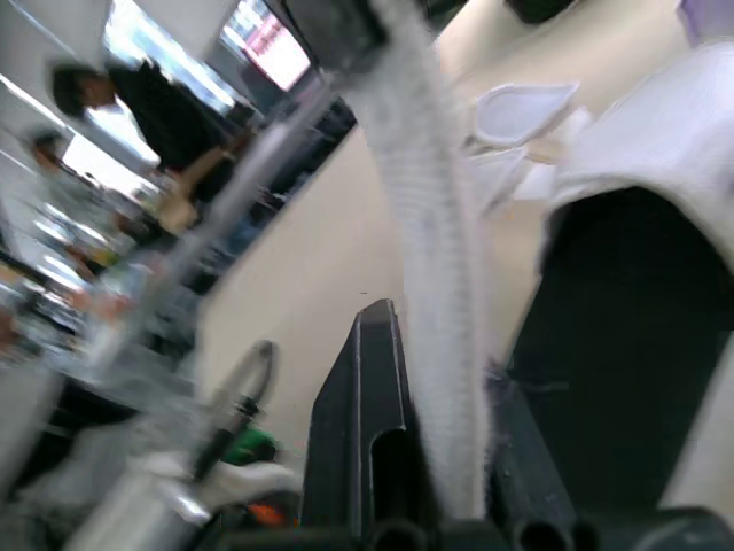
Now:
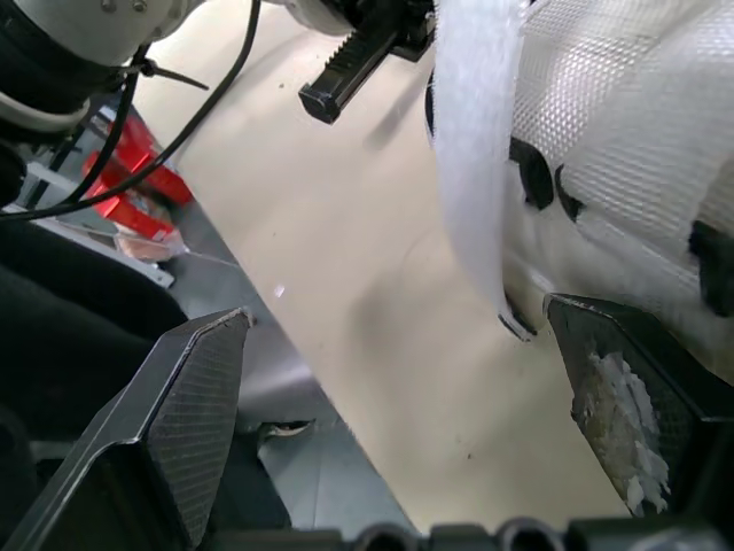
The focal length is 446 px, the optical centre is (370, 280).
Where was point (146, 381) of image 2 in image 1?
on the gripper
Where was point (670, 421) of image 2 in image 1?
on the gripper
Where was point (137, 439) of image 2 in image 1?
on the gripper
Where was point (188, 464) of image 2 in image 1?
on the gripper
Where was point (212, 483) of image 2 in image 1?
on the gripper
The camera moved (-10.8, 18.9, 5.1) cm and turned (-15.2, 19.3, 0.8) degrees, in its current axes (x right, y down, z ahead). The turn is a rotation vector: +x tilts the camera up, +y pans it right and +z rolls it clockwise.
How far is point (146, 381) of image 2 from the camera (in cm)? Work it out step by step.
Same point in image 1: it moves with the camera, so can't triangulate
Estimated depth ≈ 6.7 cm
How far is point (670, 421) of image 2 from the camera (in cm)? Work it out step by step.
Same point in image 1: it moves with the camera, so can't triangulate
Estimated depth ≈ 6.2 cm
